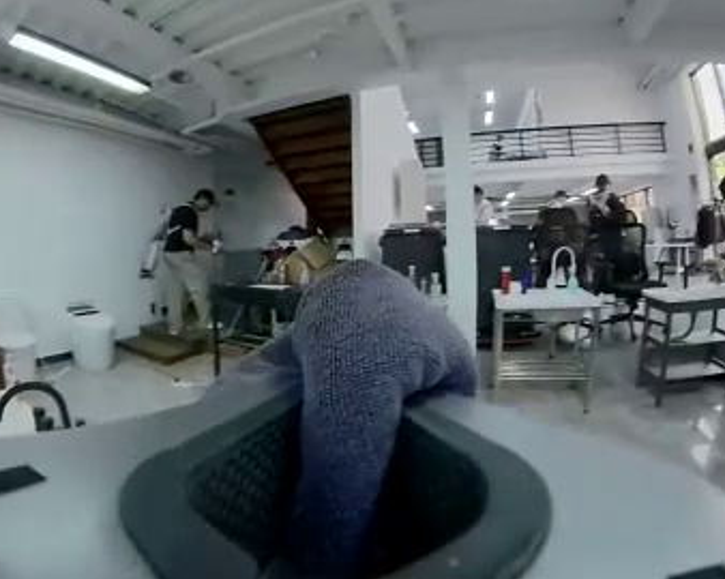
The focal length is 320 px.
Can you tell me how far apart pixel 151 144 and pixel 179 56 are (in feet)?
5.98

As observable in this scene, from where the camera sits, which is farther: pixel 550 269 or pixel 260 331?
pixel 260 331

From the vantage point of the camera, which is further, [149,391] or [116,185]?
[116,185]

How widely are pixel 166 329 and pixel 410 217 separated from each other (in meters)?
3.30

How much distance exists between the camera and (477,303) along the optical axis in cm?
261.8

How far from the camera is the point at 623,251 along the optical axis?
2.75m

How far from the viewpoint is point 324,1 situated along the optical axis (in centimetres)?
165.5

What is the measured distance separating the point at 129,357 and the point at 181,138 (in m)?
2.67

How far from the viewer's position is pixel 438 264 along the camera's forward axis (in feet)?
9.01

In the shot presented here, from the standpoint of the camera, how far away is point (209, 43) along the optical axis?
201.3 cm

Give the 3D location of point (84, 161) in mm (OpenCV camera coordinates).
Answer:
(-3022, -1246, 2639)

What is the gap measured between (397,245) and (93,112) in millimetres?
3333

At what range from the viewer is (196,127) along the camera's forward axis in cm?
307.9

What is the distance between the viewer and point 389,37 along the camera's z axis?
1908mm

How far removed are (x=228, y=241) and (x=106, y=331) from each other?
249.8cm

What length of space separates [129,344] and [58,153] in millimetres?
2198

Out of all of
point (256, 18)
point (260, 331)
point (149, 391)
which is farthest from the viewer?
point (260, 331)

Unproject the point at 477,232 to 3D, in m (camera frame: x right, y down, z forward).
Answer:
(0.945, -0.444, 2.562)

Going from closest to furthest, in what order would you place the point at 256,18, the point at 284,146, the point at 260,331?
the point at 256,18 < the point at 260,331 < the point at 284,146

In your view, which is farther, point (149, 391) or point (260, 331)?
point (260, 331)

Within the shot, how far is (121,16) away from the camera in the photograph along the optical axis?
141.0cm

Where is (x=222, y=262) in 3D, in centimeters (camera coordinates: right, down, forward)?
(-154.0, -25.9, 338.1)

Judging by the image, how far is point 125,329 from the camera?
3425 mm
